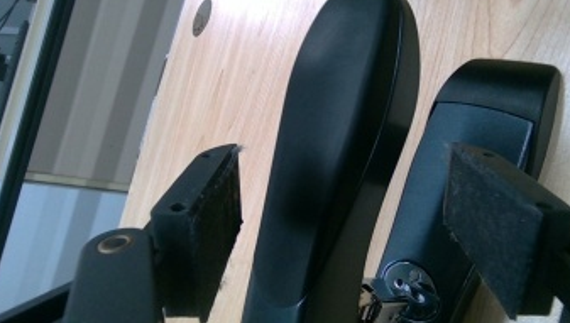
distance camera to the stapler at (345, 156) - 92mm.
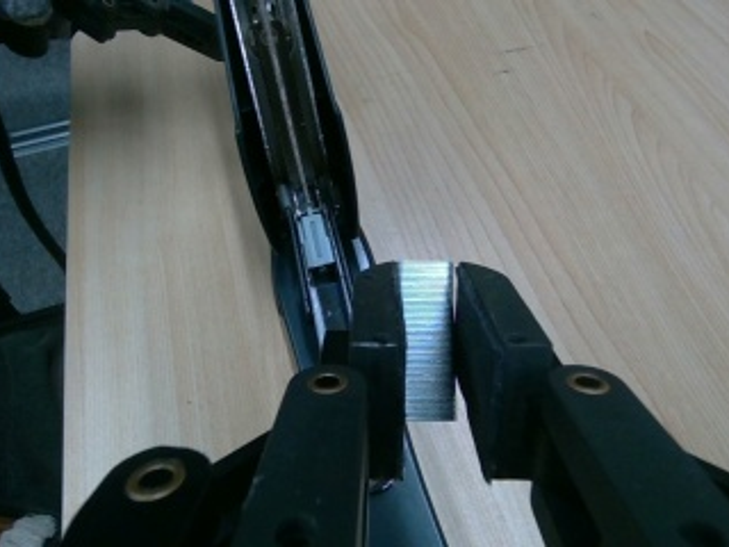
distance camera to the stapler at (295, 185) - 240mm.
